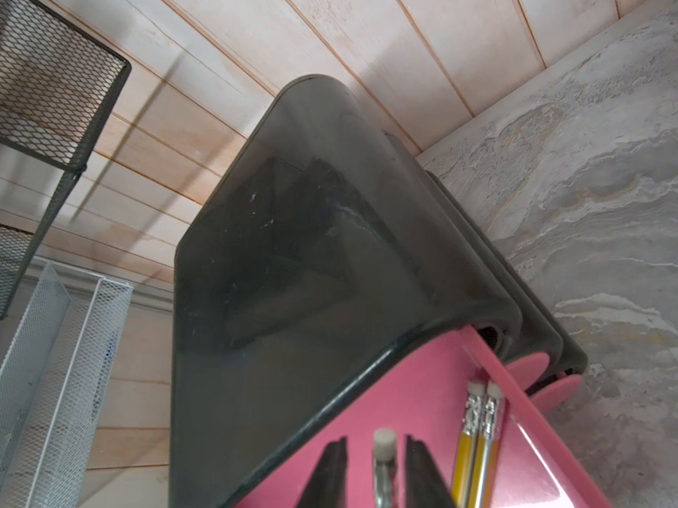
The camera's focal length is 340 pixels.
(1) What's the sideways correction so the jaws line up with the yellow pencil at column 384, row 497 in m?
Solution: right: 0.001 metres
